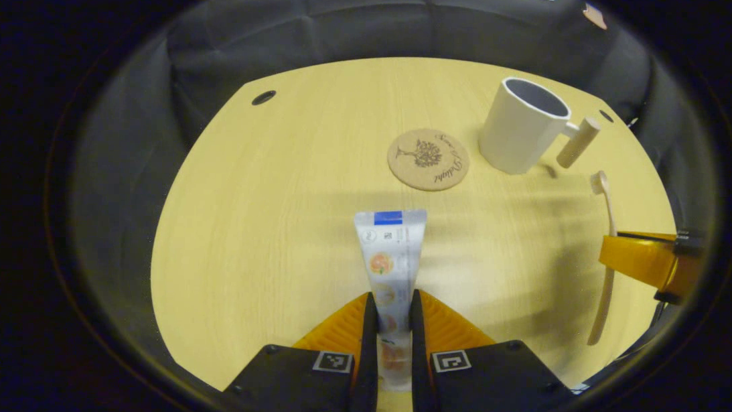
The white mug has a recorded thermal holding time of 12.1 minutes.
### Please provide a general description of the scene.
A gripper with orange and black fingers holds a tube above a light wooden table. A mug, a coaster and a toothbrush are also on the table, and another orange gripper part is visible at the right. Dark padded material surrounds the table.

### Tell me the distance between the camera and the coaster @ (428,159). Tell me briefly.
Roughly 23.1 centimetres.

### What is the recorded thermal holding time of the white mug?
The recorded thermal holding time of the white mug is 12.1 minutes.

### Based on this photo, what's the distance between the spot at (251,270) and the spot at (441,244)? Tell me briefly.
Looks like 19.9 centimetres.

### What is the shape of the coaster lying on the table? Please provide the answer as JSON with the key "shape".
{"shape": "round"}

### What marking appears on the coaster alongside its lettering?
A dark tree design

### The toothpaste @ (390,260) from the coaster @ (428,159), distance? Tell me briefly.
Straight line: 16.9 centimetres.

